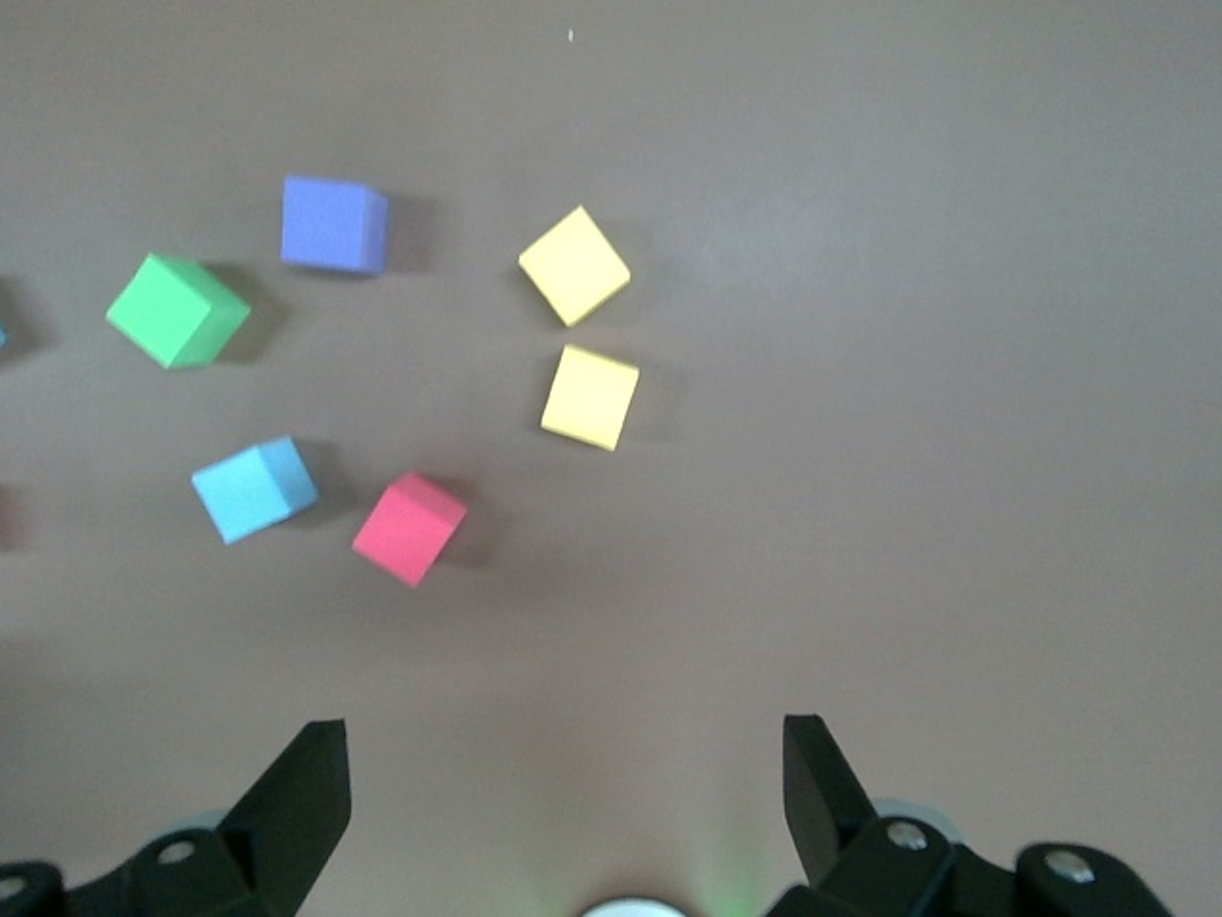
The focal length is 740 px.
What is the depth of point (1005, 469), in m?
0.633
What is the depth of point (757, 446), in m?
0.632
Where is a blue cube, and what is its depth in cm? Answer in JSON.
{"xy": [260, 486], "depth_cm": 57.7}
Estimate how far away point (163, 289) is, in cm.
55.4
